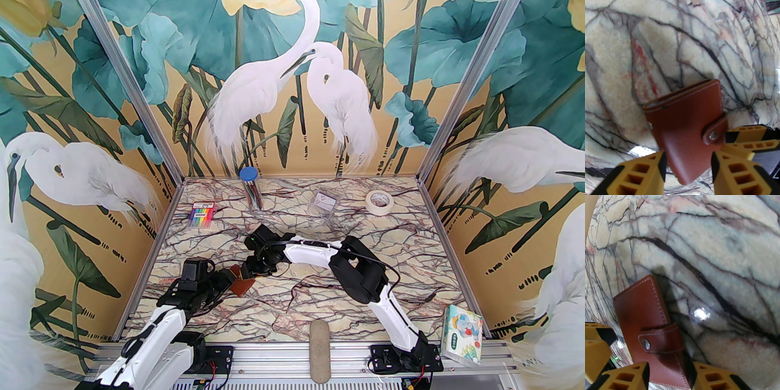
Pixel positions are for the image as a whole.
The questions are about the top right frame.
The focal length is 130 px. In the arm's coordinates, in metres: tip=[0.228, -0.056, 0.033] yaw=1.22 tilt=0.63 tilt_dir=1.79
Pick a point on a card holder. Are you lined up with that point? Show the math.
Card holder: at (685, 118)
Where the gripper would land if lowered straight down: (675, 146)
Gap right in the image ≈ 0.010 m
Gap up in the image ≈ 0.024 m
Image right, in the arm's axes = (cos(yaw), sin(yaw)) = (cos(1.22), sin(1.22)) = (0.344, 0.939)
Image up, in the arm's axes = (-sin(yaw), cos(yaw)) = (-0.939, 0.344)
Move = gap right × image right + gap up × image up = 0.010 × (0.344, 0.939) + 0.024 × (-0.939, 0.344) = (-0.019, 0.018) m
New position = tip + move = (0.228, -0.056) + (-0.019, 0.018) = (0.209, -0.038) m
Distance to move = √((-0.019)² + 0.018²) = 0.026 m
Lined up (within 0.02 m)? 0.026 ≥ 0.02, so no
